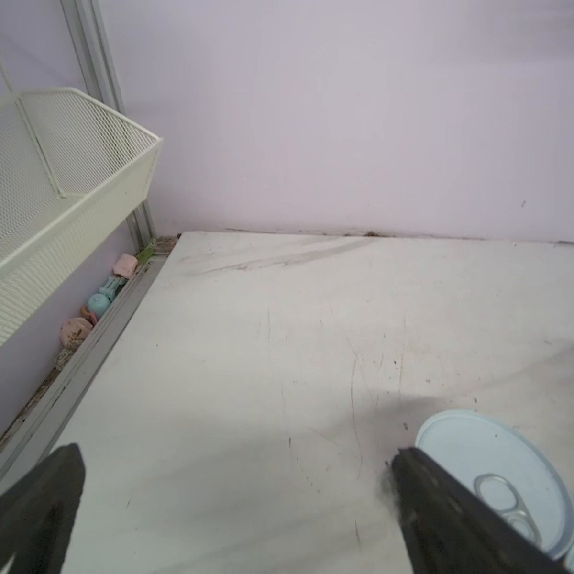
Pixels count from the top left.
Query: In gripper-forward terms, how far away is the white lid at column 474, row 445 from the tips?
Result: 6.9 centimetres
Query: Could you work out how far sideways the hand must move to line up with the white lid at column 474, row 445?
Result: right: 14.0 centimetres
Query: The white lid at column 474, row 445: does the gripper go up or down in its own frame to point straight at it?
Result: down
